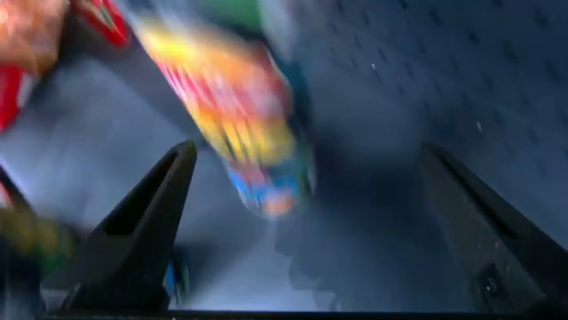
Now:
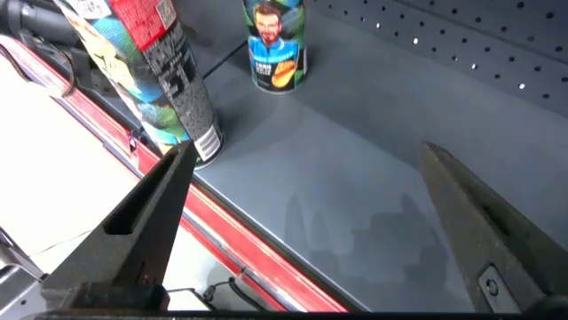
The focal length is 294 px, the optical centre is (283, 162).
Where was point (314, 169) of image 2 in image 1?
out of view
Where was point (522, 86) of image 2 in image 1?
out of view
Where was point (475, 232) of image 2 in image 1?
on the gripper
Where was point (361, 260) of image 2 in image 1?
out of view
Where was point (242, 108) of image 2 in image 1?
[219, 235]
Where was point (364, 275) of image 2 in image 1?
out of view
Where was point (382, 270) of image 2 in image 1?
out of view
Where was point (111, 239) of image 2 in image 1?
on the gripper
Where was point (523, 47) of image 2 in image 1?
out of view
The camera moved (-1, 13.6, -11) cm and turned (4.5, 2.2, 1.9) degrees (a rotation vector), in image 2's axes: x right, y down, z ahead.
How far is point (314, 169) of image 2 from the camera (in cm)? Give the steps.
Match in image 1: out of view, so can't triangulate
Depth ≈ 28.6 cm
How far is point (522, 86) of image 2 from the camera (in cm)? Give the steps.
Match in image 1: out of view, so can't triangulate
Depth ≈ 31.5 cm
